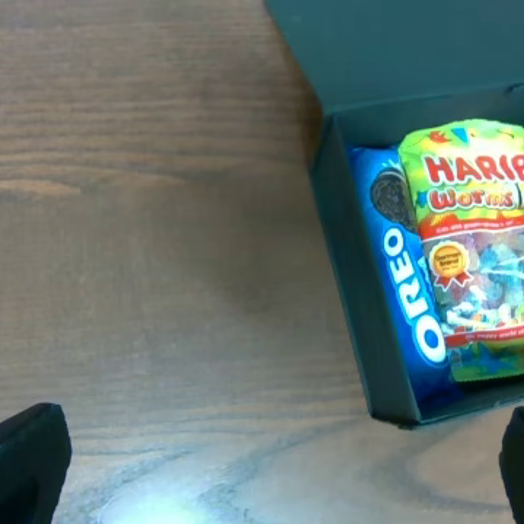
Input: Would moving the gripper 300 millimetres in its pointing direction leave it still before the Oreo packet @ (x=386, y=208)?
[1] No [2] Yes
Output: [1] No
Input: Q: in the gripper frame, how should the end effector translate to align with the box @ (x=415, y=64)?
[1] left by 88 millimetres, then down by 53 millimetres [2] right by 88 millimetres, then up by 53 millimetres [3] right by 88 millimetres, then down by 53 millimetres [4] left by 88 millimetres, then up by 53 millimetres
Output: [2] right by 88 millimetres, then up by 53 millimetres
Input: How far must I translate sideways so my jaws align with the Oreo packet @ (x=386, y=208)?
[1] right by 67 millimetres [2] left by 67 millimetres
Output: [1] right by 67 millimetres
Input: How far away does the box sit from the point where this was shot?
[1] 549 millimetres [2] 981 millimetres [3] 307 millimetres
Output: [3] 307 millimetres
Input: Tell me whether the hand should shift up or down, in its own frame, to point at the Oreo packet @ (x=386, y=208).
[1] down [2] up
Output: [1] down
